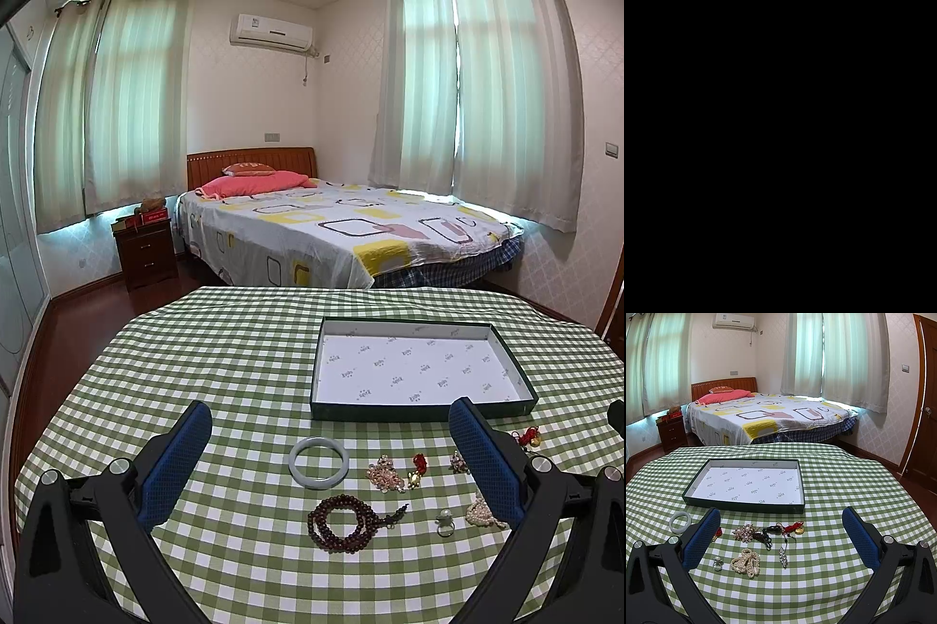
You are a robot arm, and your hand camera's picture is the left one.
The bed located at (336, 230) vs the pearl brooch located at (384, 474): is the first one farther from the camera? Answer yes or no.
yes
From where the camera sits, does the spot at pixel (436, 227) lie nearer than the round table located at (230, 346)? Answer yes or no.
no
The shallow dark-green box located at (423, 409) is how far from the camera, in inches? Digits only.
13.2
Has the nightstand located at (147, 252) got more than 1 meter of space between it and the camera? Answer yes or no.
yes
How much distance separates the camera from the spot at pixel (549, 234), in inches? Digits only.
52.4
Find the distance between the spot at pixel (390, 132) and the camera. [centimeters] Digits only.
192.3
